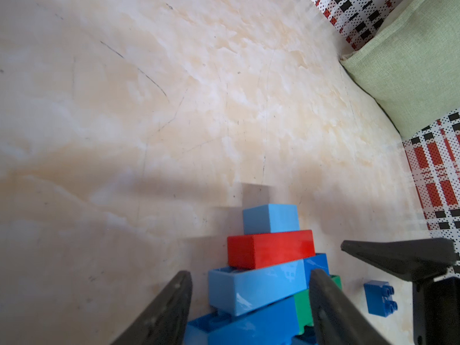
**How far does the TCP still need to travel forward to reach the level of the loose small dark blue brick? (in m)**
around 0.080 m

**Relative to the hand, does the loose small dark blue brick fall on the left or right?**
right

**How big a vertical shift, in the tool frame, aims the gripper at the loose small dark blue brick? (in m)**
0.145 m down

